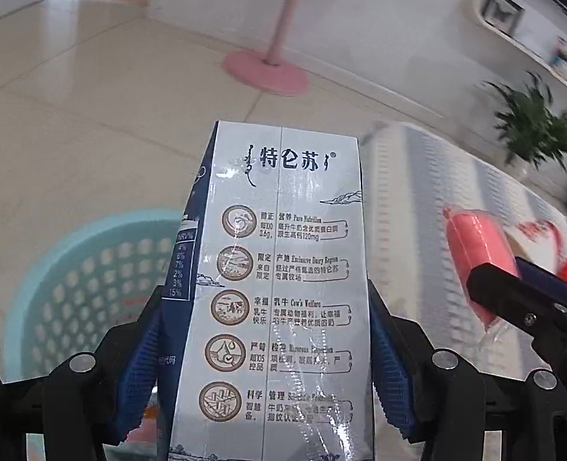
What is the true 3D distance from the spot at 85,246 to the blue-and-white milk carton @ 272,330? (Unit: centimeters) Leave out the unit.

25.4

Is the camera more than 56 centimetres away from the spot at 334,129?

Yes.

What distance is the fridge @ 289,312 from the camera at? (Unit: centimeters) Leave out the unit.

Not in this picture.

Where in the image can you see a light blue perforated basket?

78,282

